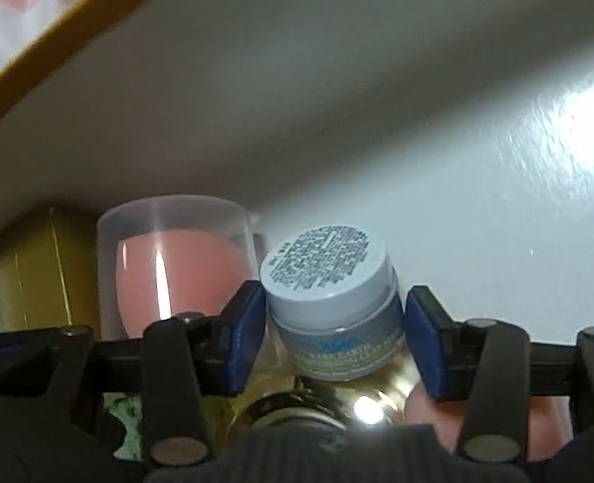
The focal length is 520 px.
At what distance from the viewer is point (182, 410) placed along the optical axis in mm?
71

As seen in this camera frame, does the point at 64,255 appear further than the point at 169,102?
Yes

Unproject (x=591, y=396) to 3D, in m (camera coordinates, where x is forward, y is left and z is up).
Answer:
(0.069, -0.043, -0.025)

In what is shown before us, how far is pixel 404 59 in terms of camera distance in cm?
18.3

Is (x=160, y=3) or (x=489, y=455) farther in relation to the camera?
(x=160, y=3)

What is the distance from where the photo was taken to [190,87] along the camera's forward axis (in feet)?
0.526

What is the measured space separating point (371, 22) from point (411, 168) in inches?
2.29

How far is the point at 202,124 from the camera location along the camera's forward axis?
0.182 m

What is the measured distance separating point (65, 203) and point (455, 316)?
0.153m

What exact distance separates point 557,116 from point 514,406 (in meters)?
0.139

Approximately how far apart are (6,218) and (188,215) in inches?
3.27

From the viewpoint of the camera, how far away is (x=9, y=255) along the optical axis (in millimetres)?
200

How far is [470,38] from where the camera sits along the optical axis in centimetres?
18.0

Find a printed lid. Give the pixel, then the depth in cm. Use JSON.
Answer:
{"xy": [327, 282], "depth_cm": 13.2}

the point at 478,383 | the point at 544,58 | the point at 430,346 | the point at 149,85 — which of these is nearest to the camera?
the point at 478,383

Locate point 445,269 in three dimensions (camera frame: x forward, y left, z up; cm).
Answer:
(18.3, -5.2, -1.0)

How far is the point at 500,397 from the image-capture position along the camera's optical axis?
0.232ft

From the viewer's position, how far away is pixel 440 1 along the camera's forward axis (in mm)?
156

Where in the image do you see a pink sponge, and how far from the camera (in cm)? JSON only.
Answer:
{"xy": [175, 260], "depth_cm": 17.5}

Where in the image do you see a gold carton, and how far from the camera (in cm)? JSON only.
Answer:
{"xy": [36, 267], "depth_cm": 19.1}
